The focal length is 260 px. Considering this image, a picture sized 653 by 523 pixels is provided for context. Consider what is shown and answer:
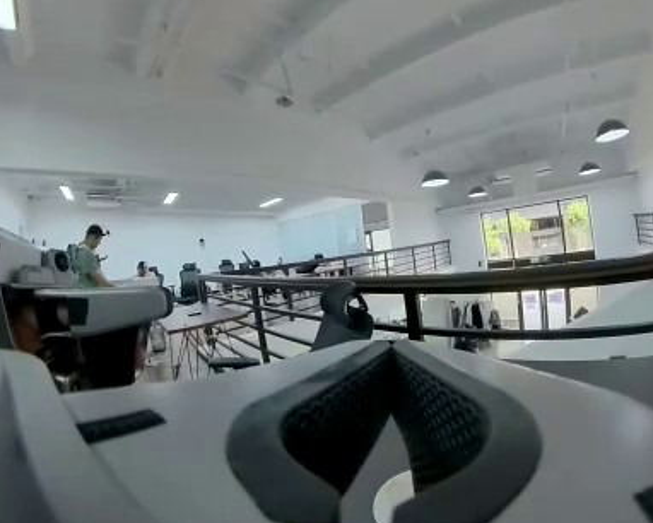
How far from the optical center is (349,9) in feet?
7.10

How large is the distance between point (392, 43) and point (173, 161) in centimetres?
333.5

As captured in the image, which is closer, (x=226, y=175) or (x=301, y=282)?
(x=301, y=282)

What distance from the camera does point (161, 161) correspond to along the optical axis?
3.02 metres

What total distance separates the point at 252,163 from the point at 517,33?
4354mm

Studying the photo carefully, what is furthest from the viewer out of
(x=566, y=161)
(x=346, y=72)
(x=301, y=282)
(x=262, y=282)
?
(x=566, y=161)

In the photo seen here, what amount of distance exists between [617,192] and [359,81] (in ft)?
22.36

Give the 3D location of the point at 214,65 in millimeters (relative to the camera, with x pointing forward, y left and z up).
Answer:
(2984, 1711, 2588)

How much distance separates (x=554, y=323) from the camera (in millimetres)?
6557

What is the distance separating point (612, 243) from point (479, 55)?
5.83m

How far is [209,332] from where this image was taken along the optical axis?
3147 mm

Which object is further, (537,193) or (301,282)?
(537,193)

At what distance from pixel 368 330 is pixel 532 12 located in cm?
383.1

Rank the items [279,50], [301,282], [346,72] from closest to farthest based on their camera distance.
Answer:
1. [301,282]
2. [279,50]
3. [346,72]

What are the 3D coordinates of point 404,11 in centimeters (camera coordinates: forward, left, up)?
(211.5, -75.5, 296.8)

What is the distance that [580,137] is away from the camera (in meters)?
3.90

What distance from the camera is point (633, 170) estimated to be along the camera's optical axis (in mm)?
3153

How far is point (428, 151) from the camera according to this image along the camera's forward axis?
18.483 feet

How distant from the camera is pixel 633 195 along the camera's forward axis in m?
3.37

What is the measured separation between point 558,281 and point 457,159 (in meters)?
6.62

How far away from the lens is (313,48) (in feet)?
9.38

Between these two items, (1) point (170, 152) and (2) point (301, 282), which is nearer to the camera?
(2) point (301, 282)

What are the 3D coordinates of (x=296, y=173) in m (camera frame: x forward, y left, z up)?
(4.311, 0.547, 1.477)
